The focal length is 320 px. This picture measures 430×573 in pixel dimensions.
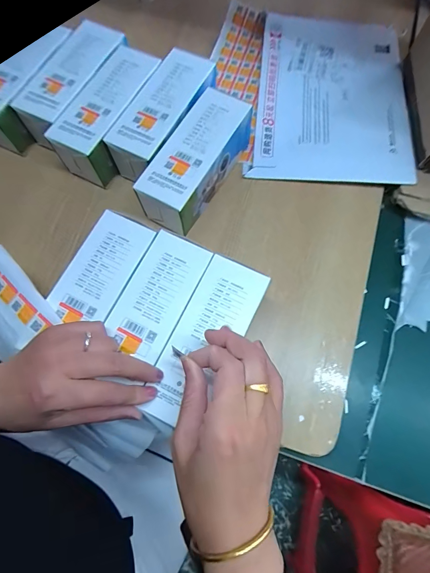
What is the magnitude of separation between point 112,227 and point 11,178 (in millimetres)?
257

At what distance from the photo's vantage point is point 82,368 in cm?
26.3

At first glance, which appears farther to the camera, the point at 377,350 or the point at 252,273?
the point at 377,350

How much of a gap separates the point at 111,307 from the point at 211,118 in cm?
26.9

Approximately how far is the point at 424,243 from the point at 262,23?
449 millimetres

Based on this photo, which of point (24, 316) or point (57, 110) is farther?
point (57, 110)

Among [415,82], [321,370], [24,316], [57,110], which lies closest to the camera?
[24,316]

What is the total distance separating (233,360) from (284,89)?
1.505ft

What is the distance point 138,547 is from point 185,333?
1.363 ft

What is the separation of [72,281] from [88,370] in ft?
0.399

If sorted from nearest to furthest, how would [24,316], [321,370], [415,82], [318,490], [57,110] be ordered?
1. [24,316]
2. [321,370]
3. [57,110]
4. [415,82]
5. [318,490]

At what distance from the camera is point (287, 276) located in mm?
413

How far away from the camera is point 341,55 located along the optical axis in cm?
52.4

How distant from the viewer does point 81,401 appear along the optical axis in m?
0.262

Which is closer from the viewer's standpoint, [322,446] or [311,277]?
[322,446]

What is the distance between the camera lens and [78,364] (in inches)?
10.36

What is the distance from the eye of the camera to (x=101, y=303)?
338mm

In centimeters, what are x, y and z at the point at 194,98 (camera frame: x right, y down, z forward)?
(-2.7, -24.3, 41.1)

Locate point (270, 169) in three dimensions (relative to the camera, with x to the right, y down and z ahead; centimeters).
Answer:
(8.1, -16.9, 45.8)

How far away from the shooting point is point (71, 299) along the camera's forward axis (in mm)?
341

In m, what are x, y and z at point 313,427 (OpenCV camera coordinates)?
(0.113, 0.161, 0.363)

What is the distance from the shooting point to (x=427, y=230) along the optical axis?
452 mm

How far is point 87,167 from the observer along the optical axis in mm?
414
